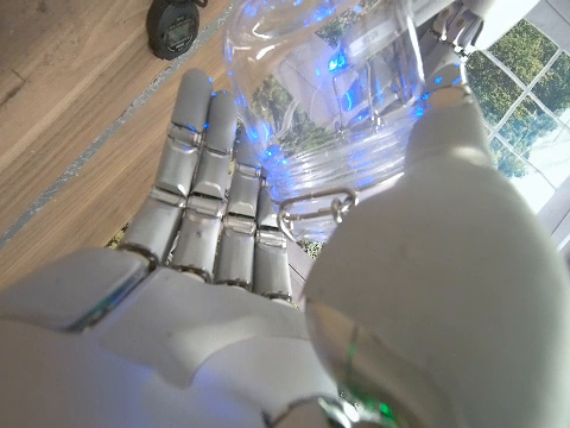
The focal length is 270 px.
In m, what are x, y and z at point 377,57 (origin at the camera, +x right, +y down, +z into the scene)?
(0.031, -0.048, 0.091)

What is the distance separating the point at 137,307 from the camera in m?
0.060

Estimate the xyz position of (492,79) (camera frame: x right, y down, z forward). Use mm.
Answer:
(499, -299, 664)

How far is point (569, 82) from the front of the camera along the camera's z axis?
671 mm

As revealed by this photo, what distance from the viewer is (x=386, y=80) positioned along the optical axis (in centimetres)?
9.2

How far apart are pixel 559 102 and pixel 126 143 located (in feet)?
3.116

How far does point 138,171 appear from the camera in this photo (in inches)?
18.47

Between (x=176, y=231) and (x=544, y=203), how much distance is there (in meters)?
0.851

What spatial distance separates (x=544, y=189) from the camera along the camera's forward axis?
25.48 inches

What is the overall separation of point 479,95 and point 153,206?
803 millimetres

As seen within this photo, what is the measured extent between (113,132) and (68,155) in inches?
2.32

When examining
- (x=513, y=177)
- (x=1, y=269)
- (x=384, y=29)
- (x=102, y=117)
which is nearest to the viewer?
(x=384, y=29)

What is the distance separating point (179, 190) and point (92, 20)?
0.780ft

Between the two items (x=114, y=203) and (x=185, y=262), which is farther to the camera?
(x=114, y=203)

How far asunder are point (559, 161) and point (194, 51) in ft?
2.740

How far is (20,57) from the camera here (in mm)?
214

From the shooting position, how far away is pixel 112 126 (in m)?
0.344

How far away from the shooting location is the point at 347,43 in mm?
91

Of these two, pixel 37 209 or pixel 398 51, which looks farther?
pixel 37 209

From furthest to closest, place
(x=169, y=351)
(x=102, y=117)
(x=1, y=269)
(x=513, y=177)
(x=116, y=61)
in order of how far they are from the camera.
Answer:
1. (x=513, y=177)
2. (x=1, y=269)
3. (x=102, y=117)
4. (x=116, y=61)
5. (x=169, y=351)

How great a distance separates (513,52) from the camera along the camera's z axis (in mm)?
671

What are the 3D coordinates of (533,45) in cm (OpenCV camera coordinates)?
(60.4, -37.7, 67.5)

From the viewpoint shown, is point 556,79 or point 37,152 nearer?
point 37,152
